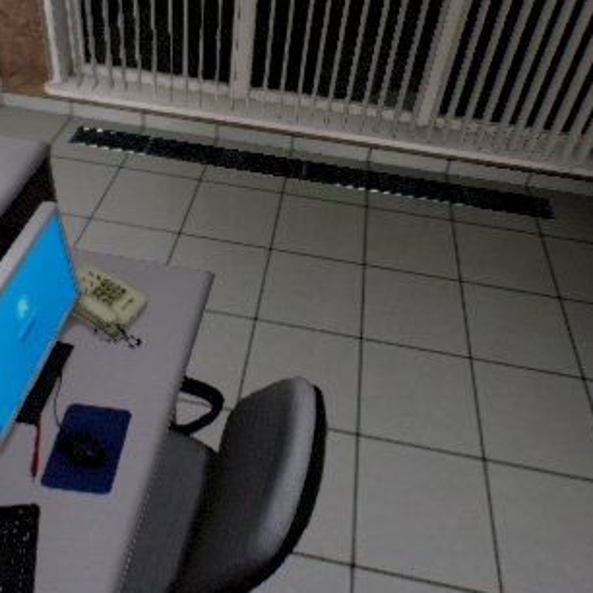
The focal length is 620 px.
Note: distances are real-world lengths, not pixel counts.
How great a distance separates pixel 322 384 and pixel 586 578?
1.12 metres

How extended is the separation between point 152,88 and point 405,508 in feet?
9.50

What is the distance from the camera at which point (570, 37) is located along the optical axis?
3.24 m

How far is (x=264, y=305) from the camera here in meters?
3.04

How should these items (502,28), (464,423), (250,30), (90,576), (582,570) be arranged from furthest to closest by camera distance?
(250,30) > (502,28) > (464,423) > (582,570) > (90,576)

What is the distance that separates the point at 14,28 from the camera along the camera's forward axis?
3.55 metres

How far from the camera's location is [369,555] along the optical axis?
91.9 inches

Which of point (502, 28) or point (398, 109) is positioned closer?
point (502, 28)

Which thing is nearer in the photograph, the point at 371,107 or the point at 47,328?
the point at 47,328

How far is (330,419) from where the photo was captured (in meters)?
2.67

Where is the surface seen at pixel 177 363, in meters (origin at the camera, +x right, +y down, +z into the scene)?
(-0.35, 0.18, 1.80)

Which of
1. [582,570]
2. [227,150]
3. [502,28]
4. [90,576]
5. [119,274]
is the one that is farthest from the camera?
[227,150]

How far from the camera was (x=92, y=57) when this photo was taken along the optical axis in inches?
140

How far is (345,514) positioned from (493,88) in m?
2.42

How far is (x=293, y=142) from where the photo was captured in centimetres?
395

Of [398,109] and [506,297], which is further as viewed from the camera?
[398,109]

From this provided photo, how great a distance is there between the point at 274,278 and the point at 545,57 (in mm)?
1877

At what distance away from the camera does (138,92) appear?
3650 millimetres

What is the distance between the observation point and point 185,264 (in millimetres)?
3157

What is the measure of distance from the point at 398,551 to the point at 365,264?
143 cm

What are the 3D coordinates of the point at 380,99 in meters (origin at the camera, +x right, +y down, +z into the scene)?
(0.49, -1.17, 3.56)

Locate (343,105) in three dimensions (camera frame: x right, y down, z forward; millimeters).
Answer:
(299, -1244, 3889)

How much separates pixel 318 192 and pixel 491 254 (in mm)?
1026
